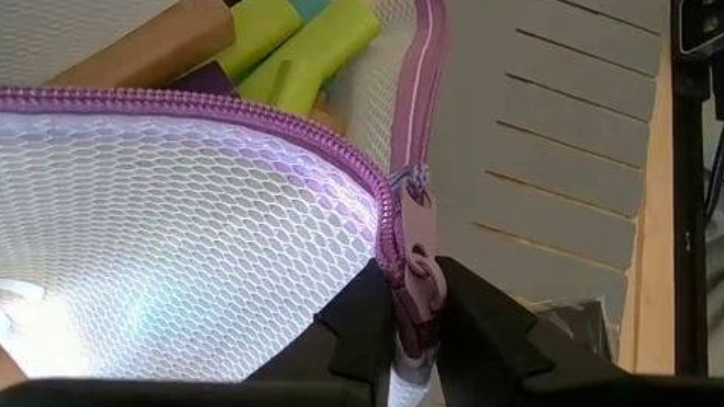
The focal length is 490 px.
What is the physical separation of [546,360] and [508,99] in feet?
0.868

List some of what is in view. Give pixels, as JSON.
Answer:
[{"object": "white mesh bag", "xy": [131, 259]}]

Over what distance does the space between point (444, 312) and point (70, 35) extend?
259mm

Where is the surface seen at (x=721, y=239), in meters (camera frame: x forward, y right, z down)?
(0.307, 0.227, 0.023)

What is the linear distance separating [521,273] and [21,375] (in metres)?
0.264

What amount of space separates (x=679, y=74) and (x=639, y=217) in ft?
0.346

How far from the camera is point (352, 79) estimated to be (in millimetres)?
257

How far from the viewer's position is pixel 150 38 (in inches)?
9.07

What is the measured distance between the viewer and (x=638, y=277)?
294 millimetres

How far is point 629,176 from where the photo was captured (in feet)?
1.004

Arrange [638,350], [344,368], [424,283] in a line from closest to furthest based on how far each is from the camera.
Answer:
1. [344,368]
2. [424,283]
3. [638,350]

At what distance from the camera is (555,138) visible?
0.304 metres

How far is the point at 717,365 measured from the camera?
292mm

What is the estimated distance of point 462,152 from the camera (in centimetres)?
29.3

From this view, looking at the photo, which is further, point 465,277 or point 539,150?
point 539,150

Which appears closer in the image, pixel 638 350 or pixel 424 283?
pixel 424 283

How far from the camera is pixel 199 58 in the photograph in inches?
9.37

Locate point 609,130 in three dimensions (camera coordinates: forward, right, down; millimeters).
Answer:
(310, 157, -46)
